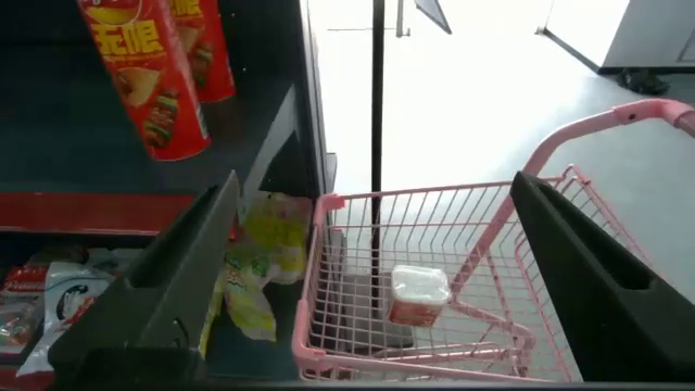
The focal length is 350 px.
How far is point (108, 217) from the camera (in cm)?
33.1
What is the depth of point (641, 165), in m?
1.986
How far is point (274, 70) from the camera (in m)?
0.549
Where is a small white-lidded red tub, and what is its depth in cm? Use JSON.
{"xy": [418, 295], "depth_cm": 52.3}
